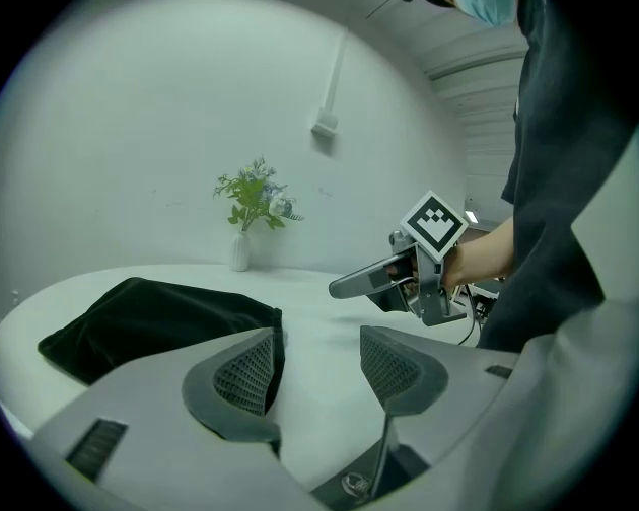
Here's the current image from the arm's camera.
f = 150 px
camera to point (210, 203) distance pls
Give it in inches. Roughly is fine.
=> From the lens, point (210, 203) is about 17 inches away.
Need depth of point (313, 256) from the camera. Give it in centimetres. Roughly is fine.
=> The distance between the lens and point (313, 256) is 64 centimetres.
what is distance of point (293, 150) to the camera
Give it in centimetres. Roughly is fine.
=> Point (293, 150) sits 50 centimetres from the camera.
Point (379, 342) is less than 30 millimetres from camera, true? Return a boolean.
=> false
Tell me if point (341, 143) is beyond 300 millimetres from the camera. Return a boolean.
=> true
